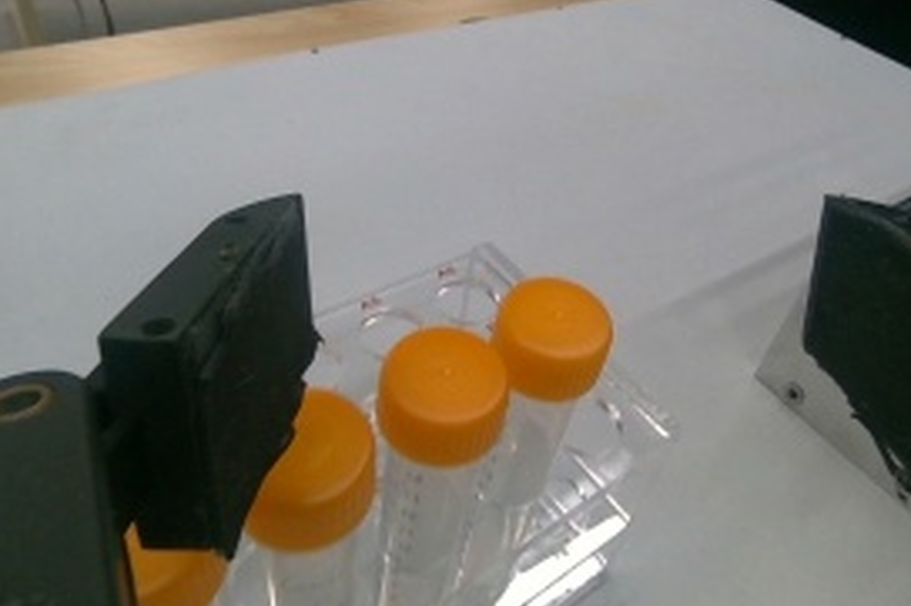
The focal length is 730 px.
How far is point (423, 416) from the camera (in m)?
0.110
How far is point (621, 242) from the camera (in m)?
0.342
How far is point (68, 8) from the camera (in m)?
1.490
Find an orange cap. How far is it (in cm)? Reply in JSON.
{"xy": [309, 507], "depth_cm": 9.8}
